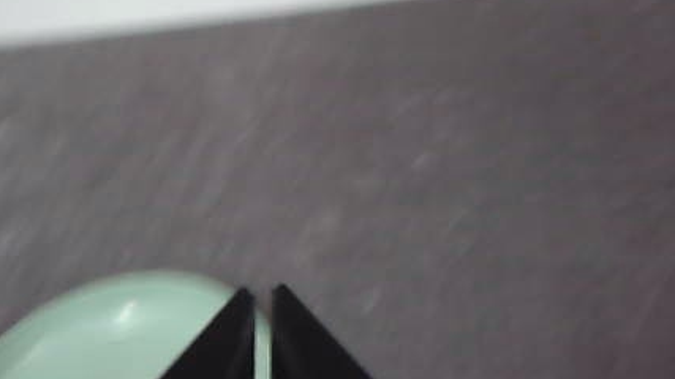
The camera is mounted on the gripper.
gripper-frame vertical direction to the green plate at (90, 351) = down
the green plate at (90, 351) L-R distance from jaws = left by 104 millimeters
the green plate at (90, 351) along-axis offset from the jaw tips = 258 millimeters
